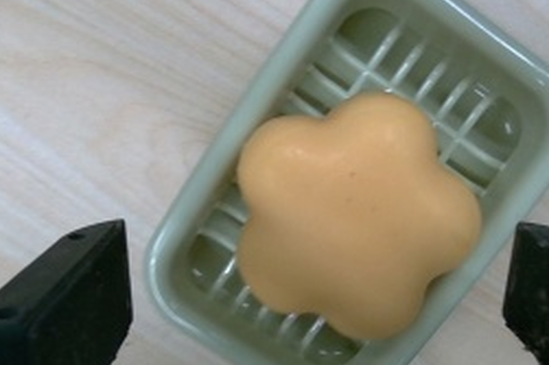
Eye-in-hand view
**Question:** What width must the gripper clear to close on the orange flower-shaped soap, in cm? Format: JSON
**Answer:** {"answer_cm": 6.1}

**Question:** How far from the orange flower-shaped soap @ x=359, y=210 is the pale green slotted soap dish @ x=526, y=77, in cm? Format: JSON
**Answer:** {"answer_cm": 6.7}

